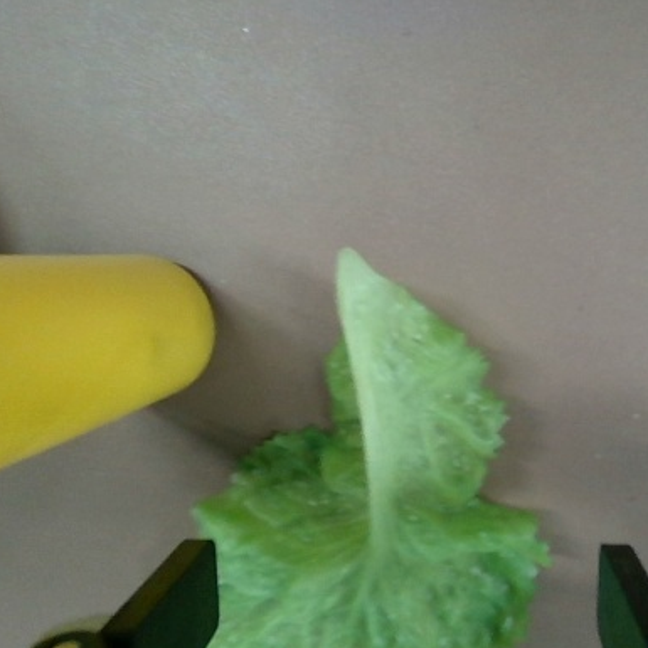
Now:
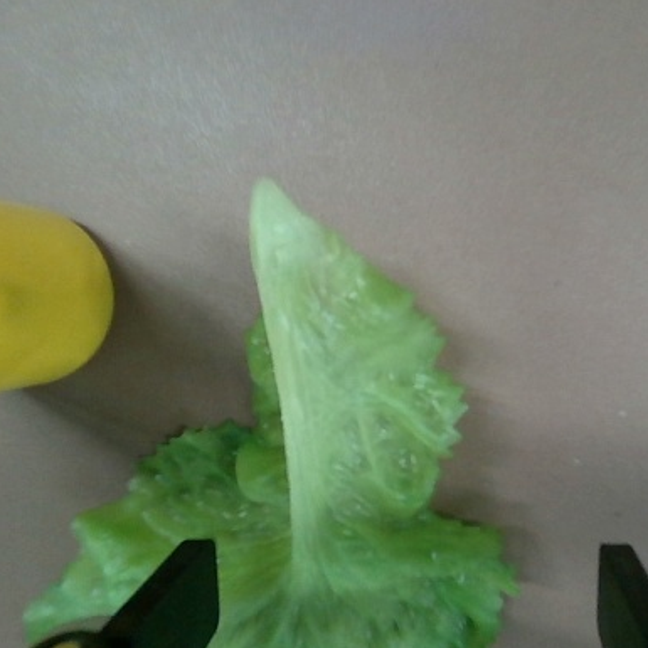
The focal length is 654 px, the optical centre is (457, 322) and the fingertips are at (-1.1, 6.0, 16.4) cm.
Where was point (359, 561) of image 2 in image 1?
[423, 540]
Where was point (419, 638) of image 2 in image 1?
[470, 600]
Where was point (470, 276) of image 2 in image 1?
[508, 305]
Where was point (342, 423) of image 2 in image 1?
[409, 433]
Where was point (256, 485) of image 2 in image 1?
[338, 480]
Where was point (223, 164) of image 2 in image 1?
[299, 215]
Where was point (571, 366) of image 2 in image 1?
[593, 378]
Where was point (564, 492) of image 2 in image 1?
[588, 481]
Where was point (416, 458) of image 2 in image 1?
[467, 459]
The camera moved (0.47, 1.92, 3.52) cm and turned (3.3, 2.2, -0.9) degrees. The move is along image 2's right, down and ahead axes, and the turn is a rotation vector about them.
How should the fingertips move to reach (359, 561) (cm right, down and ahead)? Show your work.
Same point in image 1: (423, 540)
Lens distortion: small
With the camera's turn undone = (423, 540) rotated by (-3.3, -2.2, 0.9) degrees = (393, 583)
Parallax in x = 393 - 359 = 34 px
Pixels from centre = 393 - 457 = -64 px
Depth = (focal length * move right - pixels from centre * move ahead) / parallax = (654 * 0.47 - (-64) * 3.52) / 34 = (307.38 - (-225.28)) / 34 = 532.66 / 34 = 15.7 cm
Right of the camera = (x - centre x) * depth / focal length = (359 - 457) * 15.7 / 654 = -2.4 cm
Down from the camera = (y - centre y) * depth / focal length = (561 - 322) * 15.7 / 654 = 5.7 cm
Offset = (right, down, depth) - fingertips = (-2.4, 5.7, 15.7) - (-1.1, 6.0, 16.4) = (-1.3, -0.3, -0.7) cm
Between the fingers? yes
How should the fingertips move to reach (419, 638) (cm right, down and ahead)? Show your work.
Same point in image 1: (470, 600)
Lens distortion: small
With the camera's turn undone = (470, 600) rotated by (-3.3, -2.2, 0.9) degrees = (440, 646)
Parallax in x = 440 - 419 = 21 px
Pixels from centre = 440 - 457 = -17 px
Depth = (focal length * move right - pixels from centre * move ahead) / parallax = (654 * 0.47 - (-17) * 3.52) / 21 = (307.38 - (-59.84)) / 21 = 367.22 / 21 = 17.5 cm
Right of the camera = (x - centre x) * depth / focal length = (419 - 457) * 17.5 / 654 = -1.0 cm
Down from the camera = (y - centre y) * depth / focal length = (638 - 322) * 17.5 / 654 = 8.5 cm
Offset = (right, down, depth) - fingertips = (-1.0, 8.5, 17.5) - (-1.1, 6.0, 16.4) = (0.1, 2.5, 1.1) cm
Between the fingers? no
